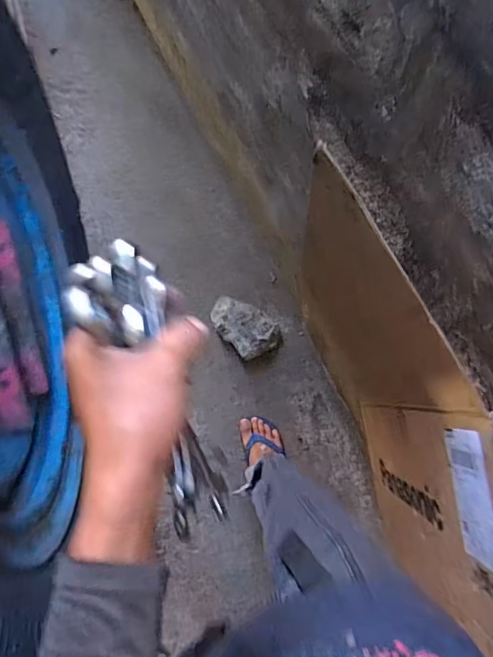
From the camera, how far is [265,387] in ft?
4.526

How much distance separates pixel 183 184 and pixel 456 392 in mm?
1290

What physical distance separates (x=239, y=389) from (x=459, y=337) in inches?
33.11

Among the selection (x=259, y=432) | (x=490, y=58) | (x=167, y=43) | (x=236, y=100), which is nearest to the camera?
(x=490, y=58)

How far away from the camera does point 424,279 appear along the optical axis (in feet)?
2.038

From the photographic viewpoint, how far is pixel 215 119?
4.772 ft

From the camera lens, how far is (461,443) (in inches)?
21.93

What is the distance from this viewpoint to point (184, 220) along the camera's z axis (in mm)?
1592

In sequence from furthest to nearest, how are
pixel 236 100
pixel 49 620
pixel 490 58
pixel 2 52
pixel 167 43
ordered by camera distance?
pixel 167 43, pixel 236 100, pixel 2 52, pixel 490 58, pixel 49 620

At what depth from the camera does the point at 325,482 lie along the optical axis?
1288 millimetres

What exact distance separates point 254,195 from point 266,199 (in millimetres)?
97

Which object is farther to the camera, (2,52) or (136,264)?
(2,52)

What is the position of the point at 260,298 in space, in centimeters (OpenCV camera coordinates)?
(4.2, -9.2, 147.7)

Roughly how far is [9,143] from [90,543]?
1.351 ft

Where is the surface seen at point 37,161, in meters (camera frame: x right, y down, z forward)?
(-0.236, -0.189, 0.553)

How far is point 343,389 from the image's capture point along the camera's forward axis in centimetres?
132.5

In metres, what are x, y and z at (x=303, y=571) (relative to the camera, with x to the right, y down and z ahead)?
(0.066, 0.279, 0.563)

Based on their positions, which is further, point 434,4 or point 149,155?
point 149,155

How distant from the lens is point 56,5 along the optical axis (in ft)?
5.890

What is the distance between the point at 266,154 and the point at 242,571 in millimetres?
1010

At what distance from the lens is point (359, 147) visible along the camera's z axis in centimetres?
64.0

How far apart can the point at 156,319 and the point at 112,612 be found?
172 mm

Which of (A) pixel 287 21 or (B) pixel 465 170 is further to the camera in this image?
(A) pixel 287 21
